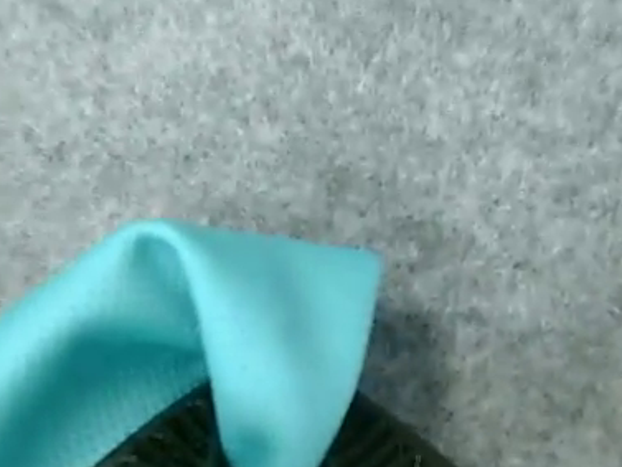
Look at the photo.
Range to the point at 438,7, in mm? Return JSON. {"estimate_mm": 136}
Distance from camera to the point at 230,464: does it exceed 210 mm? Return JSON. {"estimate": false}
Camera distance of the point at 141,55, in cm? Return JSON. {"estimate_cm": 13.9}
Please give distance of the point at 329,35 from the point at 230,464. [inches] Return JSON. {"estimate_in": 3.0}
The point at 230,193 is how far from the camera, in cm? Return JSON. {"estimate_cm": 13.4}
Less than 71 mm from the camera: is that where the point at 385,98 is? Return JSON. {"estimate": false}
